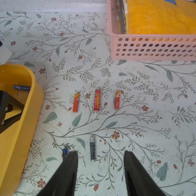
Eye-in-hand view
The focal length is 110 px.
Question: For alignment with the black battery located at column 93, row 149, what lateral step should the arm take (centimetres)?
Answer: 1.6 cm to the left

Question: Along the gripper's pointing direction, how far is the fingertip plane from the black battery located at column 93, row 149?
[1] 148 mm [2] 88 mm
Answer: 2

